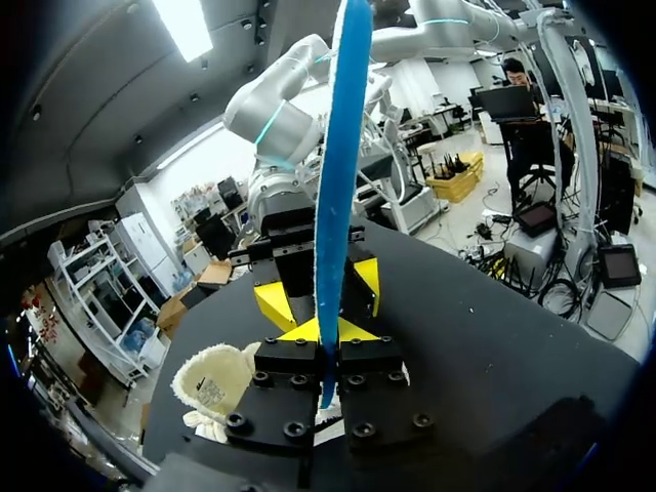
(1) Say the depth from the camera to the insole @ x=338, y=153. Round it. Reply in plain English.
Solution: 5cm, roughly.
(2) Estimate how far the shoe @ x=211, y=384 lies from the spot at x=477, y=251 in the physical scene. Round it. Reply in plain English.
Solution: 146cm or so.
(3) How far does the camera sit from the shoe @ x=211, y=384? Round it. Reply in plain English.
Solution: About 14cm from the camera.
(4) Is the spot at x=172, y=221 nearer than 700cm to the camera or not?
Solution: Yes.
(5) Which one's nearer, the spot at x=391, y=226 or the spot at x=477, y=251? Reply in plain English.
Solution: The spot at x=477, y=251, by the look of it.
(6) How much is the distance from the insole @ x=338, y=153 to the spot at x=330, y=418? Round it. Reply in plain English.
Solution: Best guess: 16cm.
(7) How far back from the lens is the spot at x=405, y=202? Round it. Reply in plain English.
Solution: It's about 166cm away.
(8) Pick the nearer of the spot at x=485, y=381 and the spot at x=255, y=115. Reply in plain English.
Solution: That would be the spot at x=485, y=381.
